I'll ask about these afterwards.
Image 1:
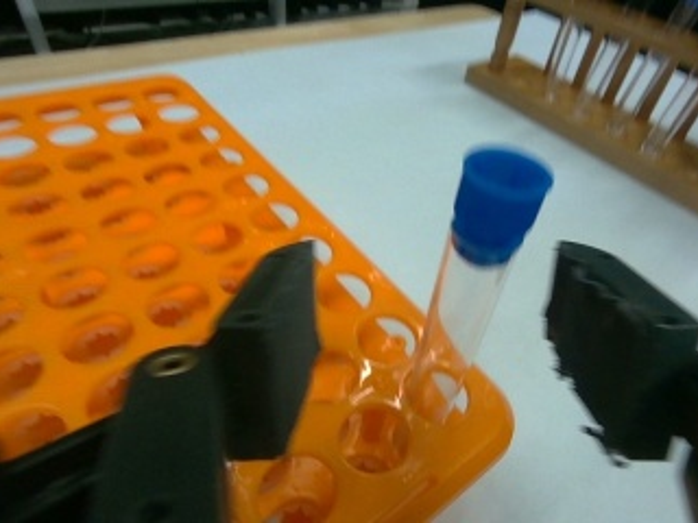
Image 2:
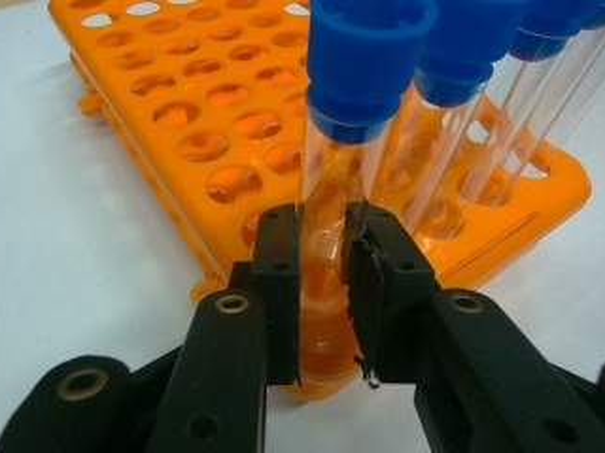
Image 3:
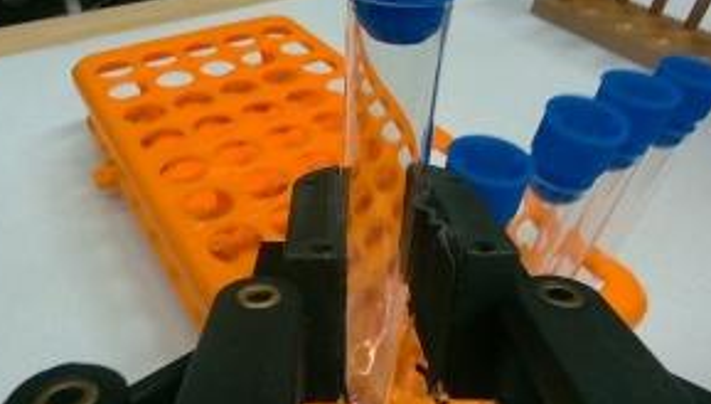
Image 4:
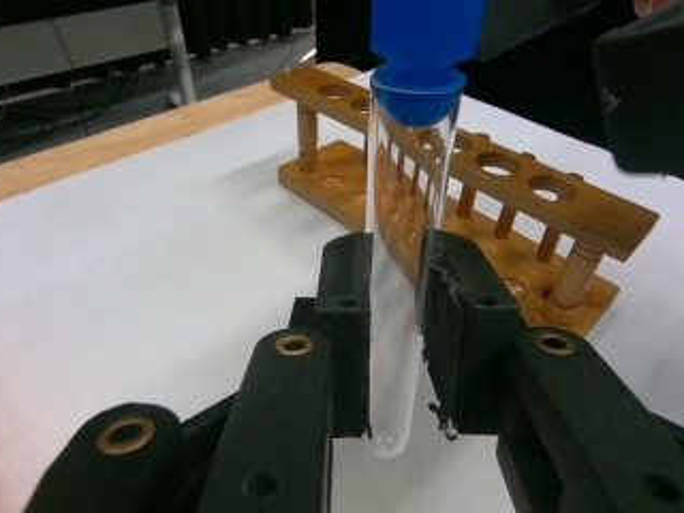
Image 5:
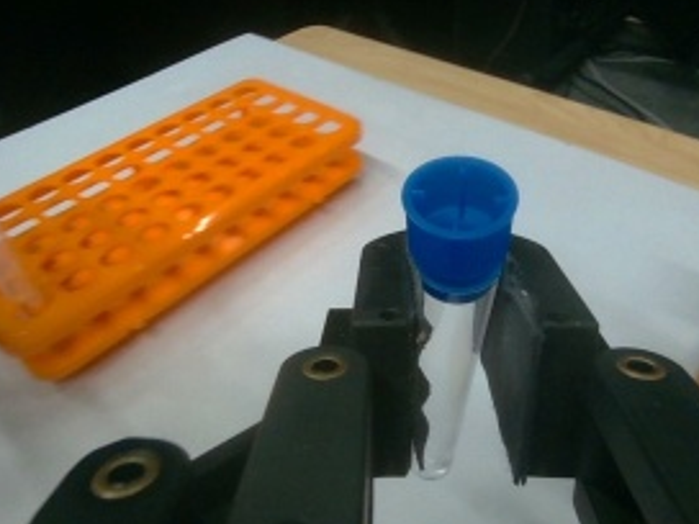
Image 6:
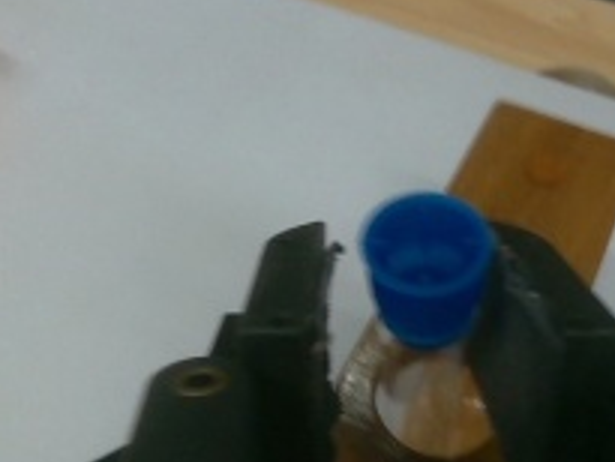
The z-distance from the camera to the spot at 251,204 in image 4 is 34.7 cm.
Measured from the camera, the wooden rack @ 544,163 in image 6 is 13.9 cm away.
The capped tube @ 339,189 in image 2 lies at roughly 7.4 cm from the camera.
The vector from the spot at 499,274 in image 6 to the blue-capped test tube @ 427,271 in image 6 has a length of 1.5 cm.
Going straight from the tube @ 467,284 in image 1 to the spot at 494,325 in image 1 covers 12.6 cm.
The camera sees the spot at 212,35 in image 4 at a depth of 216.1 cm.
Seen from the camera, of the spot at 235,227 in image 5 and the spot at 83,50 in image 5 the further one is the spot at 83,50 in image 5.
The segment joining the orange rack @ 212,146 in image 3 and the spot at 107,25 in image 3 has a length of 28.6 cm.
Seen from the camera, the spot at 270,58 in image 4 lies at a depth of 223.3 cm.
